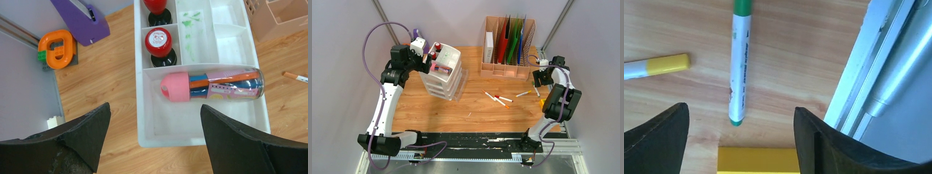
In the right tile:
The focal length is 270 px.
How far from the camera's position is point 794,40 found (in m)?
0.21

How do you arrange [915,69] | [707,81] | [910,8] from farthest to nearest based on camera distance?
[915,69]
[910,8]
[707,81]

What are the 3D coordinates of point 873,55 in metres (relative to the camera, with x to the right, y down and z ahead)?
(0.084, -0.028, 0.246)

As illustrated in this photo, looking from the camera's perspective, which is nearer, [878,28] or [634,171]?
[634,171]

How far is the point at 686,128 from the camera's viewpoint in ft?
0.47

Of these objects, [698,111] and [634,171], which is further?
[698,111]

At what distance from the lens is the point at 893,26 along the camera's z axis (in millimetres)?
237

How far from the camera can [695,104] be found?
0.22m

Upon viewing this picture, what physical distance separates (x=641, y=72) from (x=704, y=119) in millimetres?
67

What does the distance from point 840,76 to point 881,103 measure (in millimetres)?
75

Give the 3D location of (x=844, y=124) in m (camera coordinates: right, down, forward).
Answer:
(0.068, 0.039, 0.286)

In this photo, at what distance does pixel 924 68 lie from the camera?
255 millimetres

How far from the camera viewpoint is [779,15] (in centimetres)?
19.5

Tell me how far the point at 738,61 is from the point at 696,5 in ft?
0.16

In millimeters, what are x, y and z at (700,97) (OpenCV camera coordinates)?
(-64, 8, 214)

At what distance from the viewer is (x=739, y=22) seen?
18.1 cm

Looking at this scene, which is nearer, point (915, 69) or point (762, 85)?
point (762, 85)

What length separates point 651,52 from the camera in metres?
0.19

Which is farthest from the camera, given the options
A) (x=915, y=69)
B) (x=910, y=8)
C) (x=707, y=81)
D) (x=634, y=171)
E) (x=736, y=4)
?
(x=915, y=69)

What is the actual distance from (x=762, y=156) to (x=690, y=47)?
114 millimetres

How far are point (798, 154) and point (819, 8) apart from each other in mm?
114

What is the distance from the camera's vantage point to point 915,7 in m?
0.23
